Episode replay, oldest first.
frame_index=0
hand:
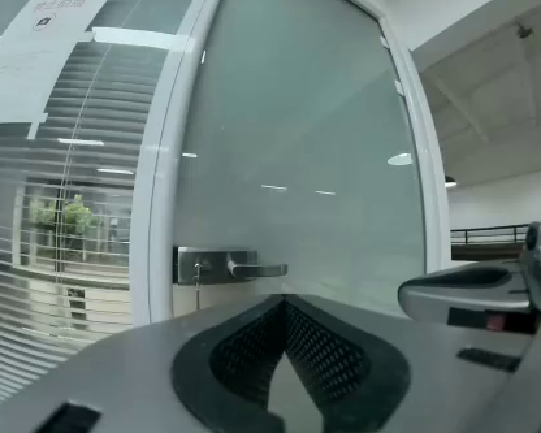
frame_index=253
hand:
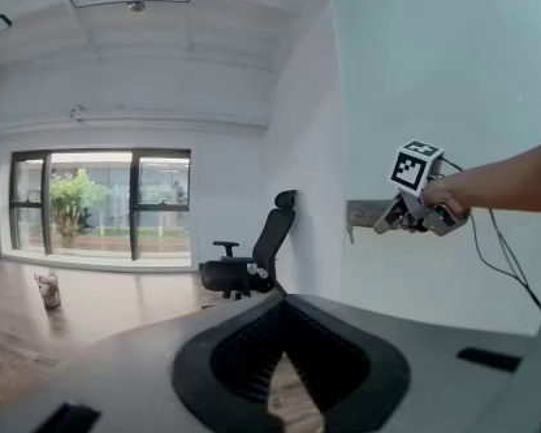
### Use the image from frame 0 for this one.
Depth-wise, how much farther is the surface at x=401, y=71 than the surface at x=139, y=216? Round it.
44cm

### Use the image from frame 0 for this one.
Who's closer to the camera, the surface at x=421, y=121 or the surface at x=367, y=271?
the surface at x=367, y=271

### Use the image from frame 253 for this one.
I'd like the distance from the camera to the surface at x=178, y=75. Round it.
233cm

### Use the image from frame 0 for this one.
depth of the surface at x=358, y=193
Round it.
56cm

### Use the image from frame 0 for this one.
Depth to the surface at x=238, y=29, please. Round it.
43cm

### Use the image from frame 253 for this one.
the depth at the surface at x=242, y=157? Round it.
285cm

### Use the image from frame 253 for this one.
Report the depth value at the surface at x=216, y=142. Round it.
275cm

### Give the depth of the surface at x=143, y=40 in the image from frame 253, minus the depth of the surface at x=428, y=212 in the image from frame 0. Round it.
125cm

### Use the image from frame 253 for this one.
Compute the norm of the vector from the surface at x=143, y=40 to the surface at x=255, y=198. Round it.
298cm

